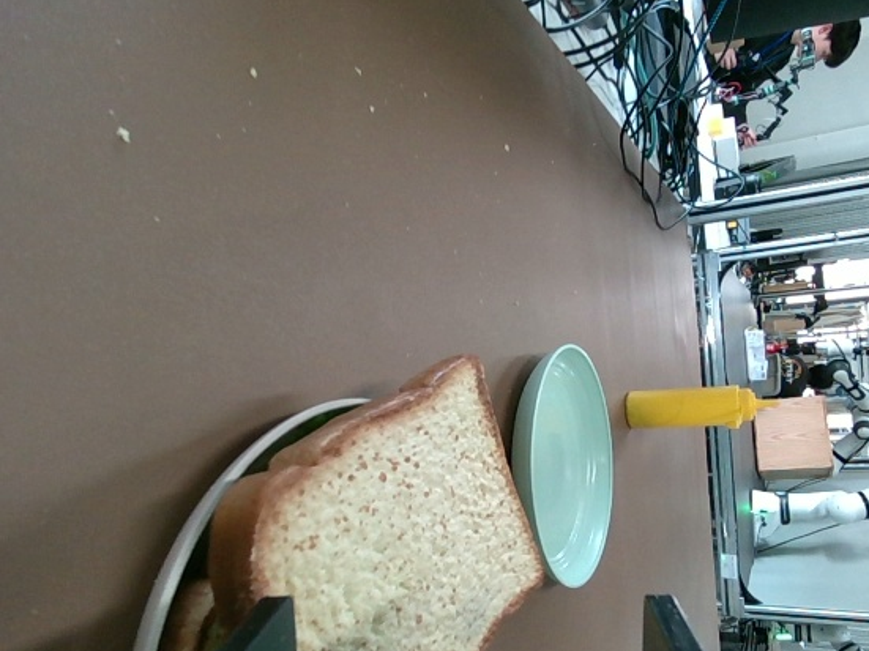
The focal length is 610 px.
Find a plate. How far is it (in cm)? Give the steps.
Position in the image: (562, 443)
Edge pixels: (558, 582), (565, 345)
Size in pixels = sqrt((565 - 558)^2 + (582 - 345)^2) = 237 px
True size ≈ 19.1 cm
Depth = focal length * true size / size in pixels = 610 * 19.1 / 237 = 49.2 cm
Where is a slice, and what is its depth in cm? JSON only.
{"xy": [387, 520], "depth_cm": 21.5}
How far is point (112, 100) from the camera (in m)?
0.199
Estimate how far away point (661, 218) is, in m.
1.107
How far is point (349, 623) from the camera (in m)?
0.193
